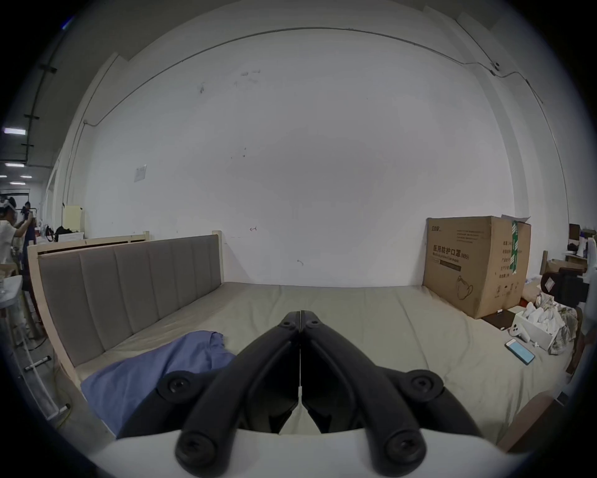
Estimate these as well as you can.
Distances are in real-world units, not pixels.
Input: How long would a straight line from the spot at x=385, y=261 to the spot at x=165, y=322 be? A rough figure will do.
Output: Roughly 133 centimetres.
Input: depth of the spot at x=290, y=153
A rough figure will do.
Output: Approximately 115 centimetres.
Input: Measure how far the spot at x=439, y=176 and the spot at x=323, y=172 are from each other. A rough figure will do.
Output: About 93 centimetres.
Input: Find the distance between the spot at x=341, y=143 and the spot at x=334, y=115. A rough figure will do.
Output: About 25 centimetres, straight-line.
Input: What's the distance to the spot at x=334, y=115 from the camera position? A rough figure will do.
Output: Depth: 109 centimetres.
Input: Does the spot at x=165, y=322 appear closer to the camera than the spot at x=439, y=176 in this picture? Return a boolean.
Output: True
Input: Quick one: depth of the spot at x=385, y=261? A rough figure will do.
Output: I'd say 114 centimetres.
